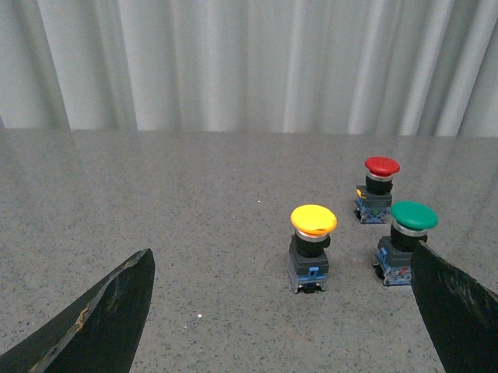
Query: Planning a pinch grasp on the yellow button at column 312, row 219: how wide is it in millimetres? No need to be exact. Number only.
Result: 37
